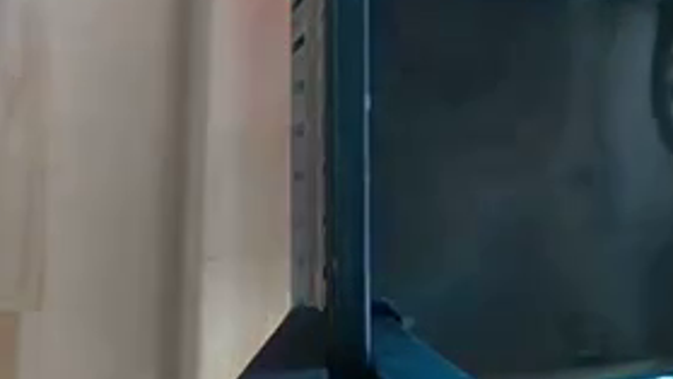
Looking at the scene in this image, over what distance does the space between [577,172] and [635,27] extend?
4.5 cm

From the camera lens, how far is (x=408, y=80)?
196 mm

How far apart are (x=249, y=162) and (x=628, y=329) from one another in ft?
0.375

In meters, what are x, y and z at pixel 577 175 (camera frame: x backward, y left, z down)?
(-0.212, -0.062, -0.004)

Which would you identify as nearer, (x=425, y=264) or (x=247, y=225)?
(x=425, y=264)

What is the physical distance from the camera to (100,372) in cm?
21.0

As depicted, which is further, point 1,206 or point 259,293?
point 259,293

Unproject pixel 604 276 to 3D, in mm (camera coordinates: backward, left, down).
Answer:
(-213, -70, 23)

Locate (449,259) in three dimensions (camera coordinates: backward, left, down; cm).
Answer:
(-19.6, -2.7, 1.7)

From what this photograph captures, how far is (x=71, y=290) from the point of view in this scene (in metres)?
0.206

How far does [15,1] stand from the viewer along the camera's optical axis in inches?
7.85

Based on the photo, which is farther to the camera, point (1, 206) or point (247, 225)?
point (247, 225)

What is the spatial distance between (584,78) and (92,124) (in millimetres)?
132

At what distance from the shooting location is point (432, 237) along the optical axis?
19.5cm

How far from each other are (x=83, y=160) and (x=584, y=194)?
0.134 m

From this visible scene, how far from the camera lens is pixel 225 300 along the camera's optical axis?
230mm

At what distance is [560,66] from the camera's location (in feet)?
0.692

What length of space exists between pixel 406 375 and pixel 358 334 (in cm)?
1.0

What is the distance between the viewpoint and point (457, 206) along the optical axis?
7.79 inches

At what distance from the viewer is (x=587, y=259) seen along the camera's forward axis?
0.694 feet

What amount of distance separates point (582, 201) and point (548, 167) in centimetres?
1.4
